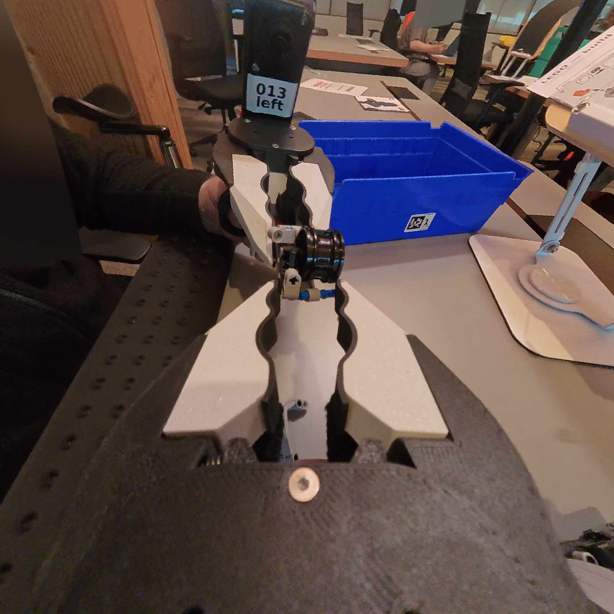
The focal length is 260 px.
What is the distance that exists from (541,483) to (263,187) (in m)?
0.314

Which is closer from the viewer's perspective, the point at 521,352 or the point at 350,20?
the point at 521,352

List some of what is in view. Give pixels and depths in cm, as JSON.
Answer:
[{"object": "black perforated board", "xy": [159, 315], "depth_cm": 25.4}, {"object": "grey connector", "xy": [291, 282], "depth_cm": 13.9}, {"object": "hub", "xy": [319, 254], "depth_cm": 14.2}, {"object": "blue bin", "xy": [415, 186], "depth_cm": 31.9}]

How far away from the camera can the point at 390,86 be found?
4.147 feet

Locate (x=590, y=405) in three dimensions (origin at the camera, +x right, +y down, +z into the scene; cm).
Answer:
(27.2, 9.5, 24.8)

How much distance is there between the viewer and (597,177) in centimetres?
178.8

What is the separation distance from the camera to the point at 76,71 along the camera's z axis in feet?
1.494

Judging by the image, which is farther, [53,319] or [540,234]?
[540,234]

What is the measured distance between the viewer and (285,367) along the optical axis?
0.251 metres

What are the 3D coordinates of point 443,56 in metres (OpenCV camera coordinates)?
(1.624, -2.994, 3.074)

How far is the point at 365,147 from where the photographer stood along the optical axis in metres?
0.466

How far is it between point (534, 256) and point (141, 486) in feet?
1.709

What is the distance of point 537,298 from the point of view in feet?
1.077

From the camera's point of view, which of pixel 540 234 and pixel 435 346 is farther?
pixel 540 234

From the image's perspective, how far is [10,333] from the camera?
0.176 meters

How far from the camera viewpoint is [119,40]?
1.409 feet

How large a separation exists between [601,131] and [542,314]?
0.192 metres

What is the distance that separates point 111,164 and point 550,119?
0.543 metres
